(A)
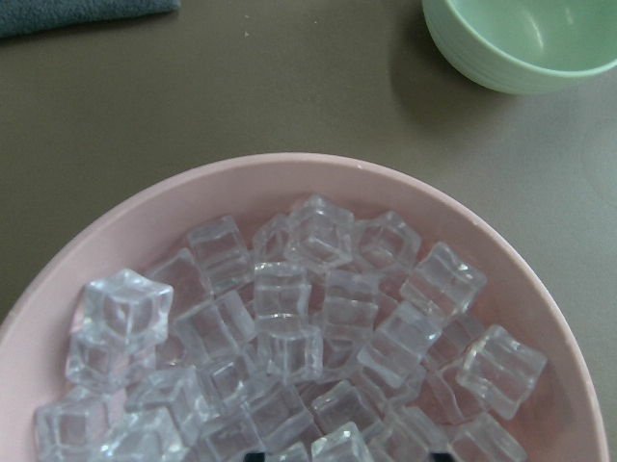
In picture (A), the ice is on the right.
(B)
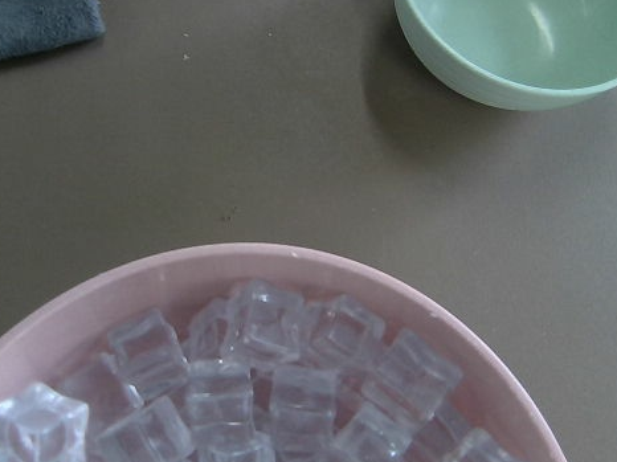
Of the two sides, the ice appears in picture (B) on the left.
